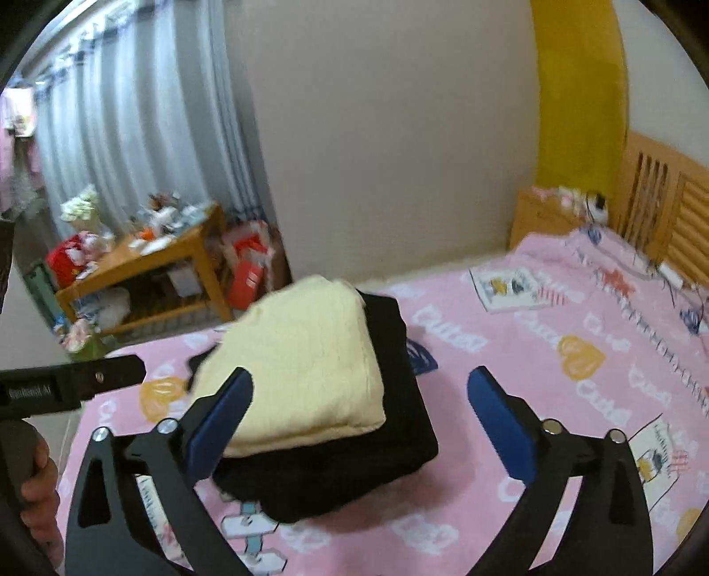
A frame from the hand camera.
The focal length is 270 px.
Operator: Does the wooden nightstand at (545, 217) appear closer to the camera than the yellow garment at (306, 359) in this picture?
Robot: no
Operator: Distance, the wooden nightstand at (545, 217) to the wooden table at (146, 262)? Report lengths in centimeters. Roughly is fine. Digits only.
Robot: 184
Operator: What's the distance to the wooden table at (146, 262) from the camera position? Report lengths in centimeters. Roughly is fine. Digits only.
Robot: 94
Operator: How far back from the lens is the point at (476, 284)? Report lengths in centimeters. Roughly is fine. Digits only.
Robot: 61
Operator: Estimate how far the point at (476, 284) lies from the yellow garment at (306, 359) in the physical scene. Report lengths in centimeters. Roughly is fine. Digits only.
Robot: 49
Operator: From the point at (488, 461), how far is the point at (481, 291)? Report lengths in centimeters. Roughly is fine. Digits only.
Robot: 40
Operator: the depth at the point at (494, 464)? Report lengths in centimeters. Roughly is fine. Digits only.
Robot: 29
